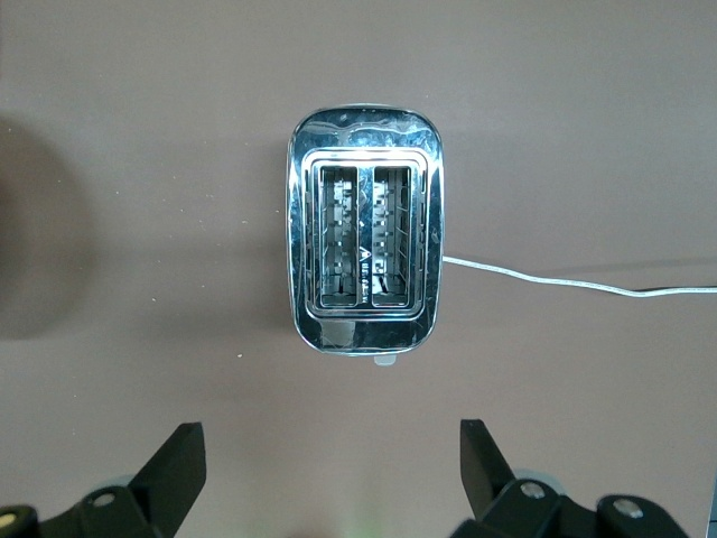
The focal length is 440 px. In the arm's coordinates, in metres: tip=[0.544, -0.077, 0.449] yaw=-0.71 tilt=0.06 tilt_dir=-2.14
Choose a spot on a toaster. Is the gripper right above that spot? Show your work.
Toaster: at (365, 258)
Going straight down, the gripper lands at: (346, 270)
Gap right in the picture ≈ 0.021 m
Gap up in the picture ≈ 0.023 m
Picture right, in the arm's axes = (cos(yaw), sin(yaw)) = (cos(-0.71), sin(-0.71)) = (0.758, -0.652)
Picture up, in the arm's axes = (-sin(yaw), cos(yaw)) = (0.652, 0.758)
Move = gap right · picture right + gap up · picture up = 0.021 · (0.758, -0.652) + 0.023 · (0.652, 0.758) = (0.031, 0.004) m
Target = tip + move = (0.544, -0.077) + (0.031, 0.004) = (0.575, -0.073) m
Distance to move = √(0.031² + 0.004²) = 0.031 m
Lined up (within 0.02 m)? 0.031 ≥ 0.02, so no
